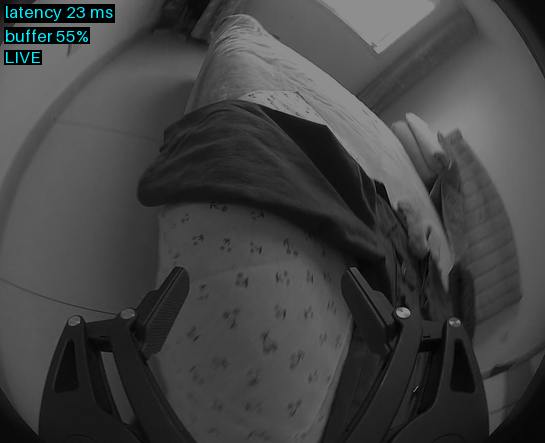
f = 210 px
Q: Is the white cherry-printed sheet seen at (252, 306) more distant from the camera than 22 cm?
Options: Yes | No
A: No
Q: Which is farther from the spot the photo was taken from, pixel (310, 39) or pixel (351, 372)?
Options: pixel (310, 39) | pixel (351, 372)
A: pixel (310, 39)
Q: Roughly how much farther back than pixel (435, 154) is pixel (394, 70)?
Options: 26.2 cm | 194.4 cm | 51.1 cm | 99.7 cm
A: 51.1 cm
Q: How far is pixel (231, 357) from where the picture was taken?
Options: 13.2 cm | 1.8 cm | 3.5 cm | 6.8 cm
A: 13.2 cm
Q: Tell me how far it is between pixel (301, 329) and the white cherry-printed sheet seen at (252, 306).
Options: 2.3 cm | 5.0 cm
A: 5.0 cm
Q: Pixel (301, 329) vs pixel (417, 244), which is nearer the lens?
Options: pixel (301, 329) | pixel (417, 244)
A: pixel (301, 329)
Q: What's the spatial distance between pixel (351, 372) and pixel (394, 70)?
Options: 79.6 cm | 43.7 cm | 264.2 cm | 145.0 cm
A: 264.2 cm
